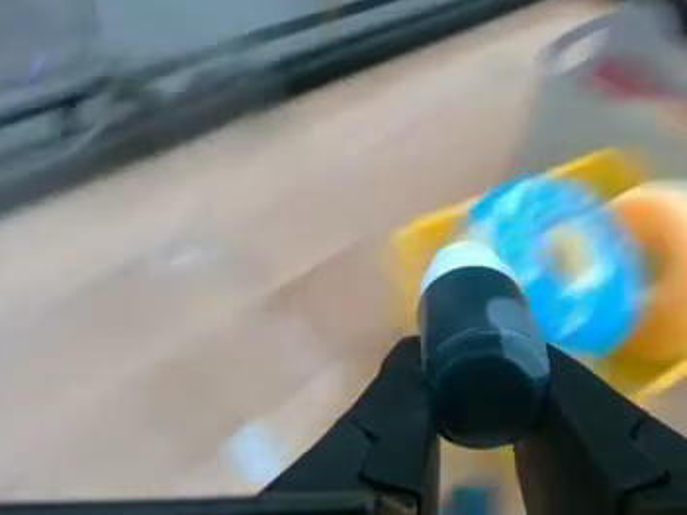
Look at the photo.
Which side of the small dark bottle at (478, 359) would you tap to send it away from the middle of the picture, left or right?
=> left
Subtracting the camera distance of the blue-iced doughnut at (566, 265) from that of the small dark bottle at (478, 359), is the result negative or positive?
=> negative
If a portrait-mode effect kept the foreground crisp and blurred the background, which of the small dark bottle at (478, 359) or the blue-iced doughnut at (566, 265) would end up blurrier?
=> the blue-iced doughnut
